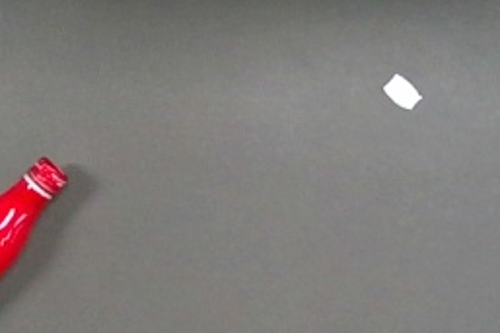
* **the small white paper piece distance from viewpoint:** 57.9 centimeters
